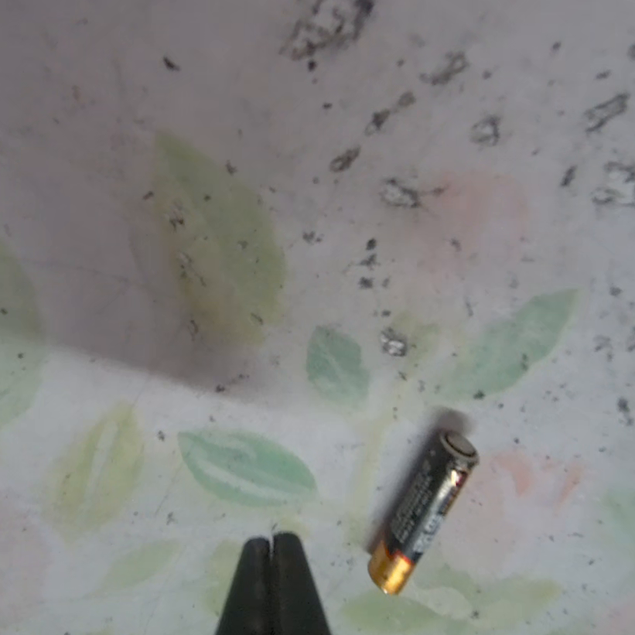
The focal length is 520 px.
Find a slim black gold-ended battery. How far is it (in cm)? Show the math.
Location: (450, 458)
Opposite edges: (376, 584), (463, 436)
Apparent size = √((463 − 376)² + (584 − 436)²) = 172 px
Physical size ≈ 4.4 cm
Distance from the camera = focal length × physical size / apparent size = 520 × 4.4 / 172 = 13.3 cm
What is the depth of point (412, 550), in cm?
12.9
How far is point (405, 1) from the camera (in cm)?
9.1
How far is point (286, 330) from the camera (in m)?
0.112
